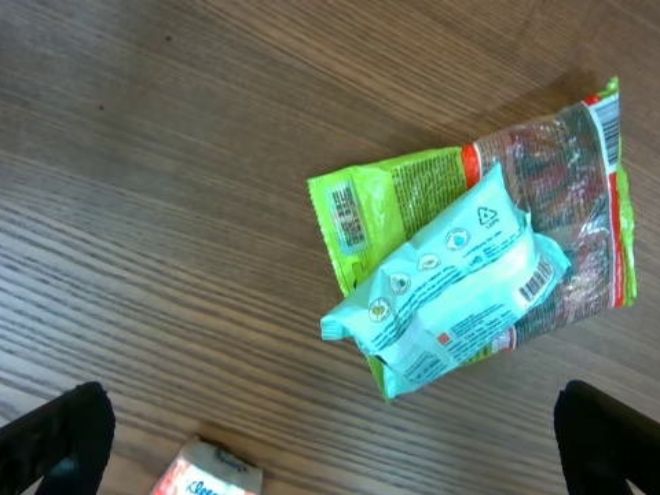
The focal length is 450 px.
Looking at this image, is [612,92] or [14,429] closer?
[14,429]

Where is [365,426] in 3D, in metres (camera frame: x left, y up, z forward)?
(-0.023, -0.116, 0.287)

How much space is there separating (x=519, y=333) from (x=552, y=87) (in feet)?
0.467

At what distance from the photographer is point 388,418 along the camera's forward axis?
0.288 meters

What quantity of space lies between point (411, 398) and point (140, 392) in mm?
165

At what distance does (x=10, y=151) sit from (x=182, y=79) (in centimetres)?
8.9

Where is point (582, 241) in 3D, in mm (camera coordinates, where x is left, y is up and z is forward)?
(-141, 3, 246)

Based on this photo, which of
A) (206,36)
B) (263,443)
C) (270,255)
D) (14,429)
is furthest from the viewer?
(263,443)

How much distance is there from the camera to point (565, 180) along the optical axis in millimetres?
236

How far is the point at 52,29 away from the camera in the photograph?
0.664ft

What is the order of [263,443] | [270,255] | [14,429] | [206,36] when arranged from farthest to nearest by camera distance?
1. [263,443]
2. [270,255]
3. [206,36]
4. [14,429]

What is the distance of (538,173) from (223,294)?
182 mm

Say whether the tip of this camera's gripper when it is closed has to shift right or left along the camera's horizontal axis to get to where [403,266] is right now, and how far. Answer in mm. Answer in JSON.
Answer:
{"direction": "right", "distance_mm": 37}

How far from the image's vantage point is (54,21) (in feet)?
0.662

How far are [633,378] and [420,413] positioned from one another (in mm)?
161

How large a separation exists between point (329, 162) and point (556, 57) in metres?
0.139

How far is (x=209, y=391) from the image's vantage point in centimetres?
26.3

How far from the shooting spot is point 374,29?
224 millimetres

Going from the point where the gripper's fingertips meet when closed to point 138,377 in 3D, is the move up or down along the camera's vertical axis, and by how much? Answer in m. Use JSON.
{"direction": "down", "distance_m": 0.040}

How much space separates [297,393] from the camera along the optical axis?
273 millimetres

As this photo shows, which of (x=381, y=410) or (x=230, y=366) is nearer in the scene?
(x=230, y=366)

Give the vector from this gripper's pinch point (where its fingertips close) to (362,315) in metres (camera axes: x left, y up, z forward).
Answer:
(-0.016, 0.000, 0.129)

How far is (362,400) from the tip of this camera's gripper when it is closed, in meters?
0.198

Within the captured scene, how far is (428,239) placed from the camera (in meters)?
0.221

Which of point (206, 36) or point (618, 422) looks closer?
point (618, 422)

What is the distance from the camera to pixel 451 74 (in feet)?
0.775

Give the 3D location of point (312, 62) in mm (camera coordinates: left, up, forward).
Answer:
(9, 93, 224)
